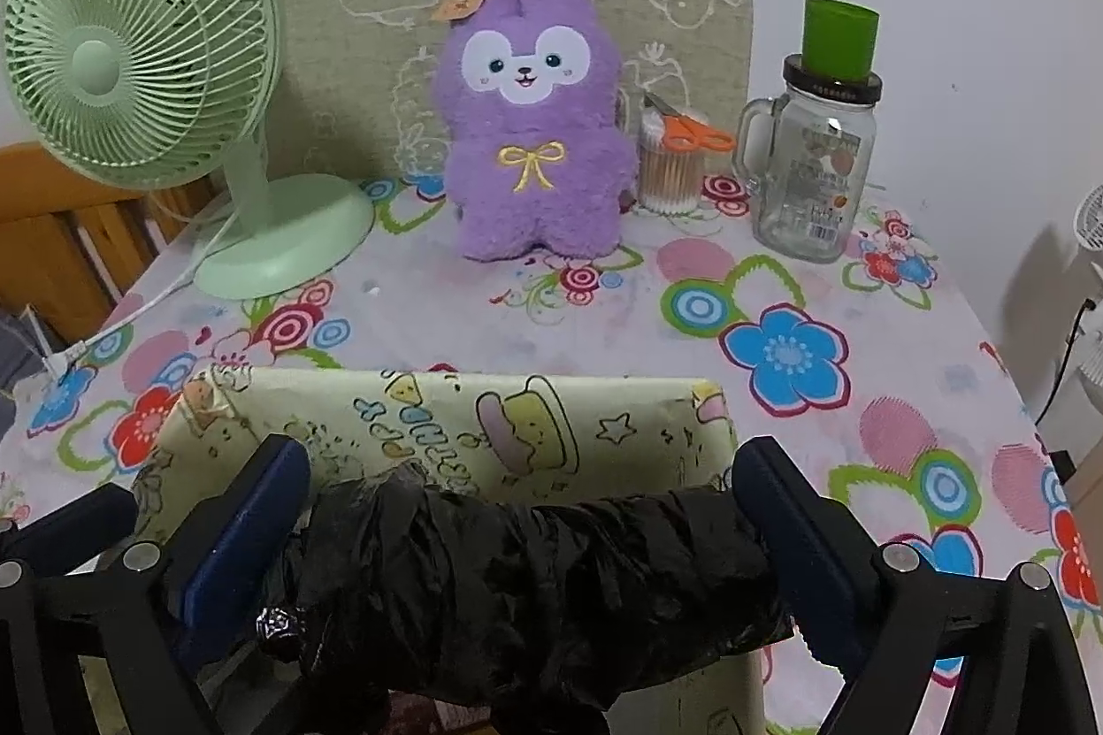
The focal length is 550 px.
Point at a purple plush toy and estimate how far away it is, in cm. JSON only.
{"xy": [540, 164], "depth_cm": 35.9}
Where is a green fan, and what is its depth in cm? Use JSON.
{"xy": [142, 13], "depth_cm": 21.7}
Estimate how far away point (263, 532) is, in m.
0.085
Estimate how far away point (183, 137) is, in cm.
27.8
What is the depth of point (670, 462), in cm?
18.6
